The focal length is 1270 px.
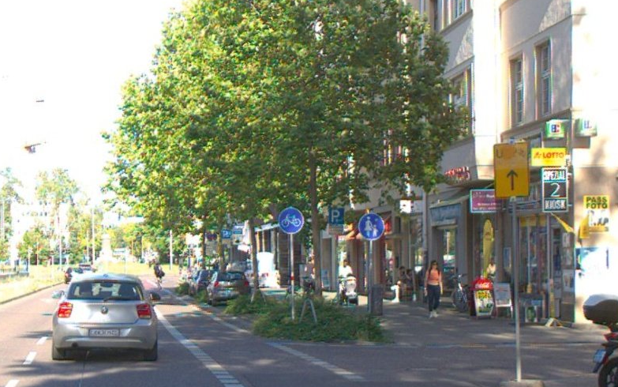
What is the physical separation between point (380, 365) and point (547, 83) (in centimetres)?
1474

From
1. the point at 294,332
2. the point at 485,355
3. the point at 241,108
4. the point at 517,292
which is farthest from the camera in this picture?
the point at 517,292

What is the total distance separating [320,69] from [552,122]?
5.87 metres

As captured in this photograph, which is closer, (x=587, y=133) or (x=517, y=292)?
(x=587, y=133)

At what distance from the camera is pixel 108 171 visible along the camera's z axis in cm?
5905

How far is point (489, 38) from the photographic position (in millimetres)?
37400

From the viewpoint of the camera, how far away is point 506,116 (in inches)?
1450

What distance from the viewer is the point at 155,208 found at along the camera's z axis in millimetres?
57136

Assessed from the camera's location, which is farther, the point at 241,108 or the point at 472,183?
the point at 472,183

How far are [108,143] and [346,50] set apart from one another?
3298 cm

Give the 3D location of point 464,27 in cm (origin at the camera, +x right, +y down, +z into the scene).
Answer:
(445, -459, 3828)

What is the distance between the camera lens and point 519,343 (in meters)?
28.0

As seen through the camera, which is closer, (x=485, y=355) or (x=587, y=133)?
(x=485, y=355)

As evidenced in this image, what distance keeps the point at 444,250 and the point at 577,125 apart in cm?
1485

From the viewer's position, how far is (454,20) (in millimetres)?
40232

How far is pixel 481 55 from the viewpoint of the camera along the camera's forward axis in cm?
3736

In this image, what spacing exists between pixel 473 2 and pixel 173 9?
2695cm

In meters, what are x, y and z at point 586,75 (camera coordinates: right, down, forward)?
(6.50, -2.63, 31.49)

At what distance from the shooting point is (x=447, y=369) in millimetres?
20474

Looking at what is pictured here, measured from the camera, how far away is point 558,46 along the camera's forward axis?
32522 millimetres

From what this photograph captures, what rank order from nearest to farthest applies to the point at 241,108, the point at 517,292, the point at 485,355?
the point at 485,355, the point at 241,108, the point at 517,292

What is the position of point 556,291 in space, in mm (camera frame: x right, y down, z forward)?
(6245, 2422, 33527)

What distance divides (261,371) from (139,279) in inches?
110
